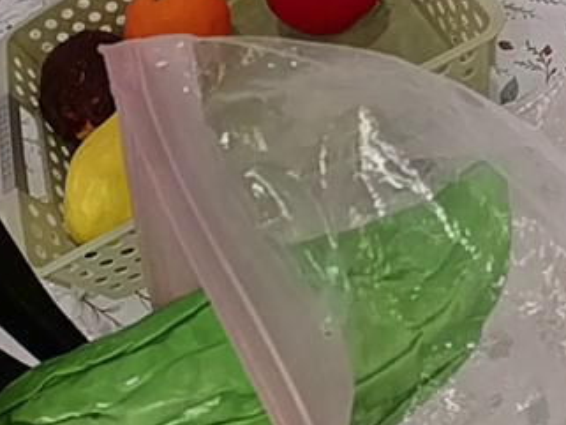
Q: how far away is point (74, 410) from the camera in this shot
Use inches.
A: 3.8
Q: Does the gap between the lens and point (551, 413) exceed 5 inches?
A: yes
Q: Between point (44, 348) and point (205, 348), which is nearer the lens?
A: point (205, 348)
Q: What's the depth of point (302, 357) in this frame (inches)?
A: 3.6
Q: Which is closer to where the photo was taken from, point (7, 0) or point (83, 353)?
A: point (83, 353)
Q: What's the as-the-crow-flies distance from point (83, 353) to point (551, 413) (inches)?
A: 9.8
